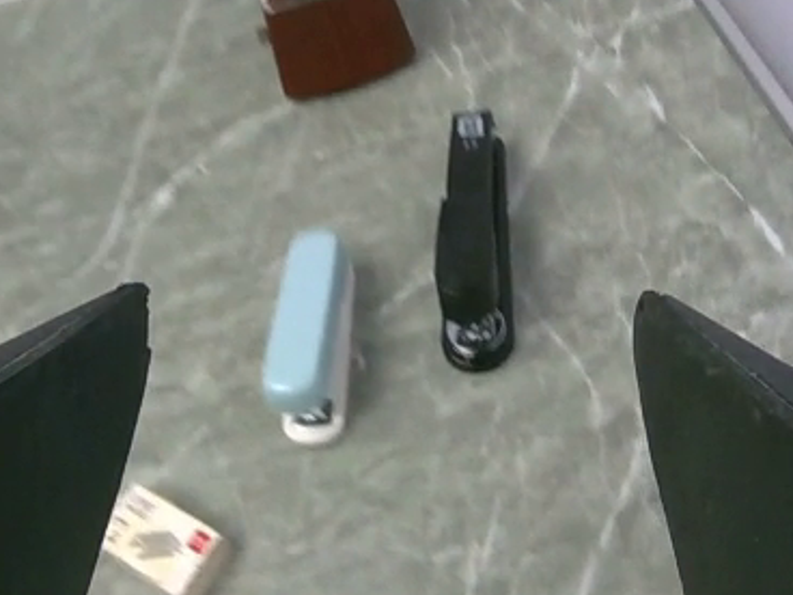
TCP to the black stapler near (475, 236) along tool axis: 0.17 m
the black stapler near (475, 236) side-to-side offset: right by 0.03 m
